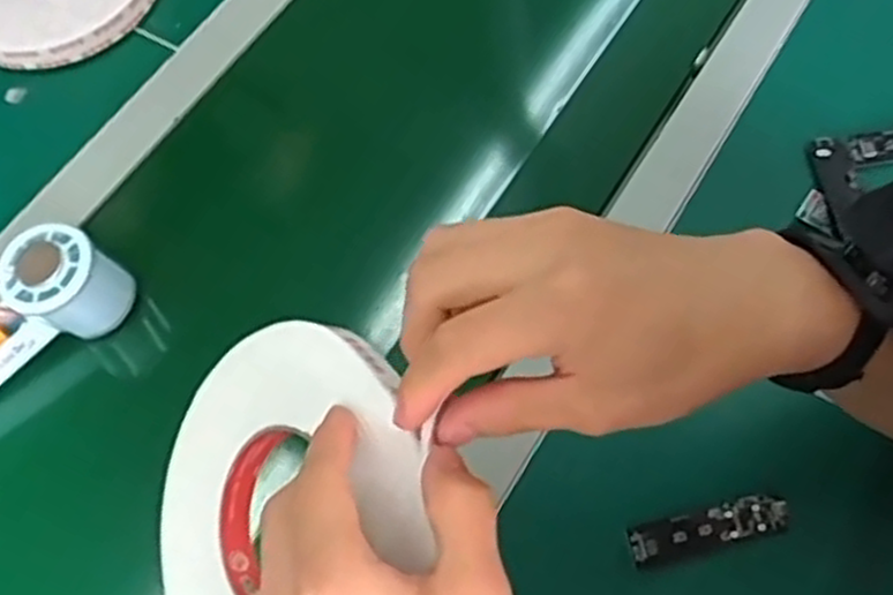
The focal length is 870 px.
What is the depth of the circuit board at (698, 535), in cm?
48.7
